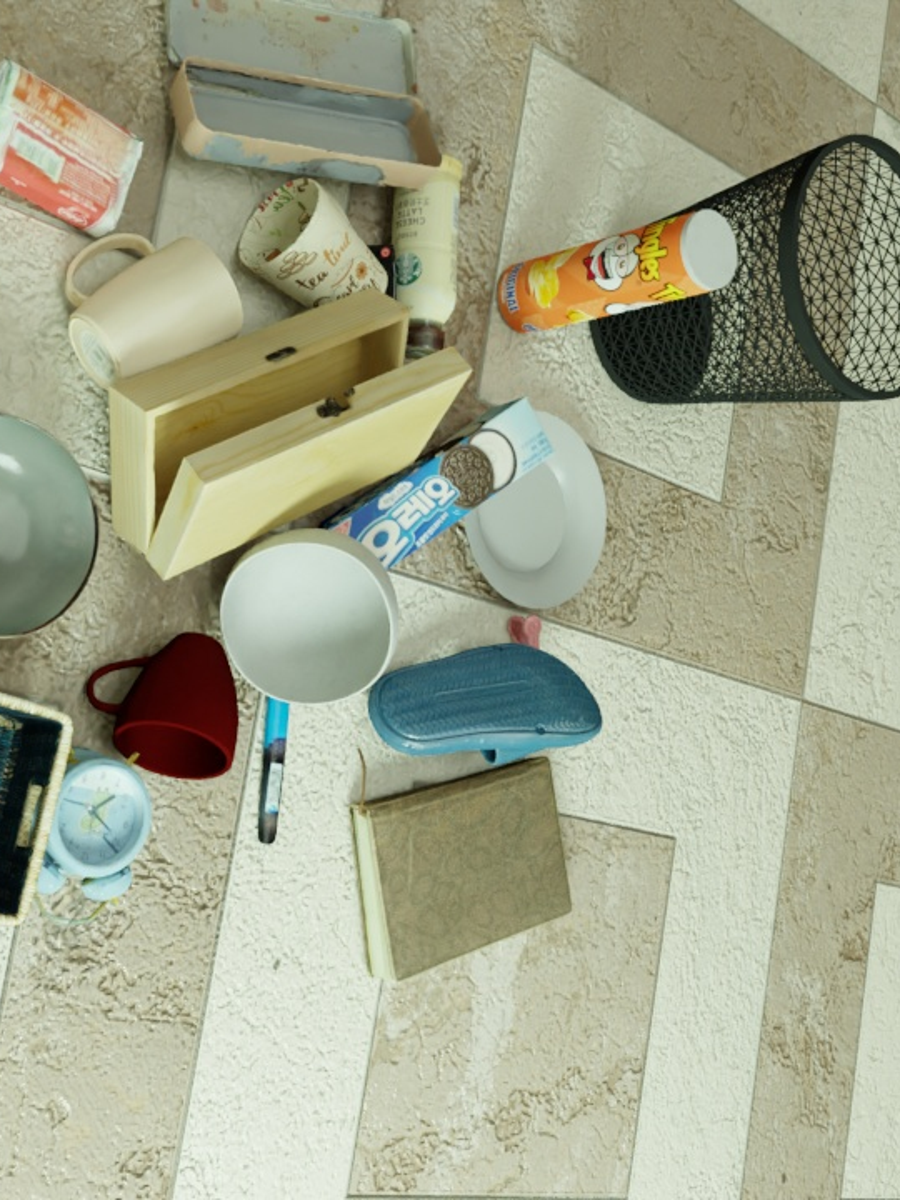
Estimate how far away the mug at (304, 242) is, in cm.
119.0
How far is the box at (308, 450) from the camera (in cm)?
110.7
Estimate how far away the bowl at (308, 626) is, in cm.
114.4
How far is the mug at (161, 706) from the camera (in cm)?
109.5
